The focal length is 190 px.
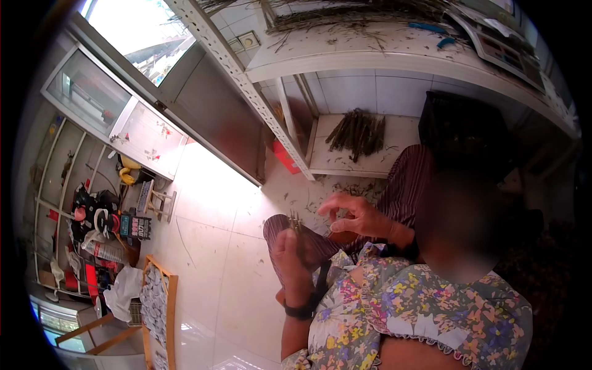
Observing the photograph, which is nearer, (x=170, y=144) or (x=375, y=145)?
(x=375, y=145)

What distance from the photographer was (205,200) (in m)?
1.49

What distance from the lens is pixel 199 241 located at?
1379 mm

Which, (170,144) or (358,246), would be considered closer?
(358,246)

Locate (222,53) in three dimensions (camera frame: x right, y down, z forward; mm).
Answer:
(-213, -388, 375)

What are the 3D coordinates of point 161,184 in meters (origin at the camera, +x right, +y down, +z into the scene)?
(-1.702, -0.137, 1.872)

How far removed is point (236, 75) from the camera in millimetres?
464

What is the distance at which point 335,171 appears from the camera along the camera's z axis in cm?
102.0

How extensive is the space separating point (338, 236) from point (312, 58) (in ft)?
1.79

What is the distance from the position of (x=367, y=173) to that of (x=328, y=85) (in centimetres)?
53.6

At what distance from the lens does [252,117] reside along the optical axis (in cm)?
130.8

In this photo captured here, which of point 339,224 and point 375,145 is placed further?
point 375,145

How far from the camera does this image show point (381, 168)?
3.093 ft

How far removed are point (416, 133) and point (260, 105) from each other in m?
0.89

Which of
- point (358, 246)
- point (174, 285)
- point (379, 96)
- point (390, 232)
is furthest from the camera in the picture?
point (174, 285)

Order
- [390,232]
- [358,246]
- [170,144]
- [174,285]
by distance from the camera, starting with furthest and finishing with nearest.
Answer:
[170,144]
[174,285]
[358,246]
[390,232]

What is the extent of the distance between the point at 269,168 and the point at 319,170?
471 mm

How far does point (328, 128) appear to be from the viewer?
111.0 cm

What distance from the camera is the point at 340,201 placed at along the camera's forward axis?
0.34 meters

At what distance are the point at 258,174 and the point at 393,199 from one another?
0.95 metres

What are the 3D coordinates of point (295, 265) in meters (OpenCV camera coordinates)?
(-0.011, 0.134, 0.347)

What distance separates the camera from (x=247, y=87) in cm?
51.1

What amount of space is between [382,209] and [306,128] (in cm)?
83.9
